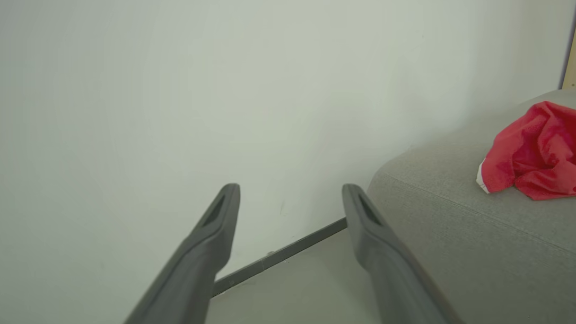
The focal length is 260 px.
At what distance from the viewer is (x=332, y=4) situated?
68.9 centimetres

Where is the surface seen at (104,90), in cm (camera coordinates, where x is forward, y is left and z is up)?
(53.2, 37.3, 14.6)

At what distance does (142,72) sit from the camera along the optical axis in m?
0.552

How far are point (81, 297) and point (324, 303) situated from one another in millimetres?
620

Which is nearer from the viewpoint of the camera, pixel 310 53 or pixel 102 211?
pixel 102 211

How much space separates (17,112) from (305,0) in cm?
66.2

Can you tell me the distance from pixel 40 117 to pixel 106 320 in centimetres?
52.8

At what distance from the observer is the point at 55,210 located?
54.4 centimetres

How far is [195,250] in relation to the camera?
0.247ft

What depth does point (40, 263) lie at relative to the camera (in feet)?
1.815

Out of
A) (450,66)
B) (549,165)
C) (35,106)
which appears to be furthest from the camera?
(450,66)

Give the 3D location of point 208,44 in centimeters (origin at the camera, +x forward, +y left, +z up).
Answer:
(59.2, 17.8, 26.3)

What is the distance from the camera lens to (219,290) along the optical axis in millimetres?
783

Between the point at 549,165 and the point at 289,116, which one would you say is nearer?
the point at 549,165

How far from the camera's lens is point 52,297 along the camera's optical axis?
1.899 ft

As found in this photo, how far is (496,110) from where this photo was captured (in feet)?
4.004

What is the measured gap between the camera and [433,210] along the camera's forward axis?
0.485m

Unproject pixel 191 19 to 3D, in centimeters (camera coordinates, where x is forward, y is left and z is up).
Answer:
(56.3, 20.7, 30.4)

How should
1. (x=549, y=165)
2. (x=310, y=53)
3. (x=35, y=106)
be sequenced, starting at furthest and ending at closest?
(x=310, y=53) > (x=35, y=106) > (x=549, y=165)

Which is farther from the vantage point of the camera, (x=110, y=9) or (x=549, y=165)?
(x=110, y=9)

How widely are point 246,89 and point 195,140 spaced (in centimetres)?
17.8

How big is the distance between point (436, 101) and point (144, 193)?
41.21 inches
